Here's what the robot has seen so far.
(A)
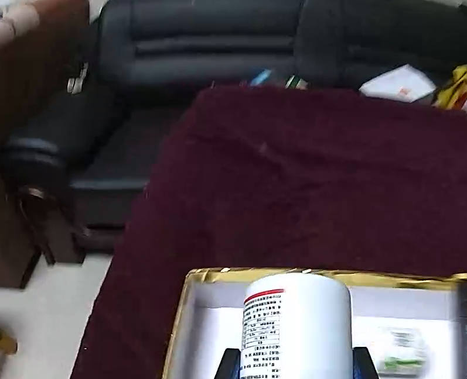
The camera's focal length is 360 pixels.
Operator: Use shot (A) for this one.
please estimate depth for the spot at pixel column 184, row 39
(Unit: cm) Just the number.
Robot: 129
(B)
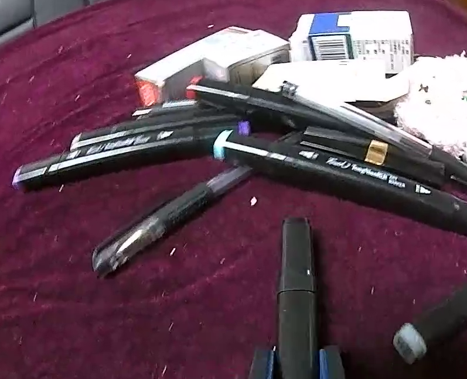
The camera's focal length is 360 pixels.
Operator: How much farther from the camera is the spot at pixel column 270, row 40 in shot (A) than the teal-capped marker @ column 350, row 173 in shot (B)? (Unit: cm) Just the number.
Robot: 111
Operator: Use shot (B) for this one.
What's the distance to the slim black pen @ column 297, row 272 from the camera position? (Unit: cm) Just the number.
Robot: 13
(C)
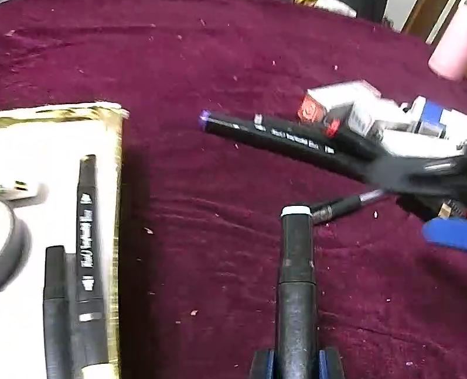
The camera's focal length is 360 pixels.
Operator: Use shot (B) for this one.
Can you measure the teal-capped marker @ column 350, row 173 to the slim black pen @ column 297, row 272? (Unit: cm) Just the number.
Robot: 6
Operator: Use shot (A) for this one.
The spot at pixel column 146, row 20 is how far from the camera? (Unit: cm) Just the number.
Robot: 127
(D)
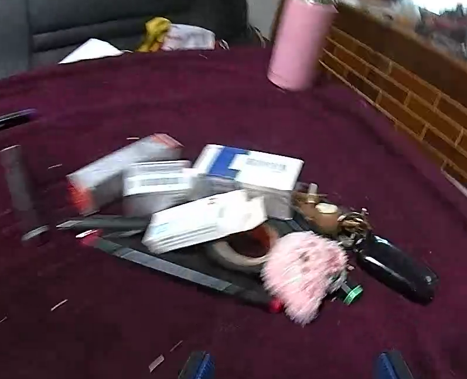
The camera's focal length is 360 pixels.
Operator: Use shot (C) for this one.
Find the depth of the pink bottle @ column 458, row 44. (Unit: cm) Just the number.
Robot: 49
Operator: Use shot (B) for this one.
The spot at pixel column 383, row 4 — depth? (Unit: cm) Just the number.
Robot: 38
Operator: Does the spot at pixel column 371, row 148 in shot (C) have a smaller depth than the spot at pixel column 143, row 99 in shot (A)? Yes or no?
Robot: yes
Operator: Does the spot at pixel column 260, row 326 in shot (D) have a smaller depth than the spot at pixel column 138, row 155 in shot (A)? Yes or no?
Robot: yes
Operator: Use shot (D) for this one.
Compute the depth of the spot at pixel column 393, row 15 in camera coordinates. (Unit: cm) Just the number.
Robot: 102
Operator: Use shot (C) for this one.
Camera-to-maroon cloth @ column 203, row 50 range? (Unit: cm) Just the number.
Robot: 38
